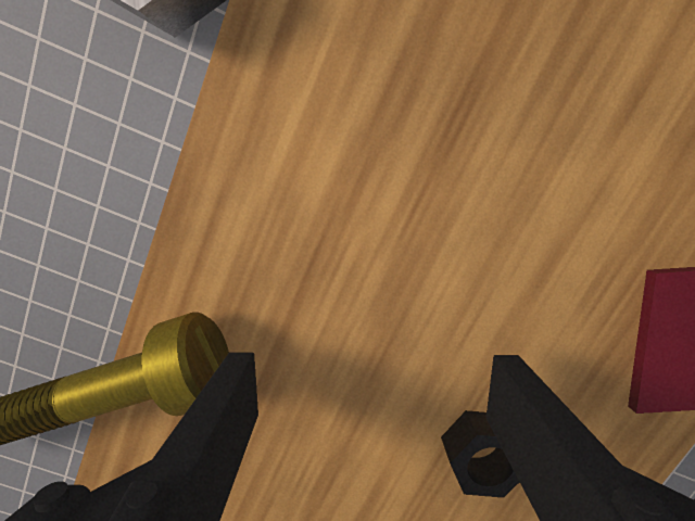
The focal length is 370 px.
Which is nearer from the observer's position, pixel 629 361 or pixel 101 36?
pixel 101 36

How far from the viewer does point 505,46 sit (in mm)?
111

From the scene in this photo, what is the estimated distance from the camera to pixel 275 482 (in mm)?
151

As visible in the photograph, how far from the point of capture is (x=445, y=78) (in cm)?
11.3

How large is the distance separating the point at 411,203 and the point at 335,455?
0.103 metres

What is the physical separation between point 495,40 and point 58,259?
15.9cm

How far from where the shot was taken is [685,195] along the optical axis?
0.401 ft

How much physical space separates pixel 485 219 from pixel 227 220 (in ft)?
0.283

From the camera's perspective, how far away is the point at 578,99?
0.376ft

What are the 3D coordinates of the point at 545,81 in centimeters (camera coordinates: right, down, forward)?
(6.1, -5.5, 11.3)

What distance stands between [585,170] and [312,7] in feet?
0.325

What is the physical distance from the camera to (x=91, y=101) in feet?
0.381

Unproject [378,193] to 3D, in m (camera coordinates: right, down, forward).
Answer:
(0.010, -0.022, 0.122)

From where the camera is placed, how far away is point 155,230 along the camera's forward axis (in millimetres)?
125

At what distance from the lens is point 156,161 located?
12.1cm

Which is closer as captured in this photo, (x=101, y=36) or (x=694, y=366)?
(x=101, y=36)
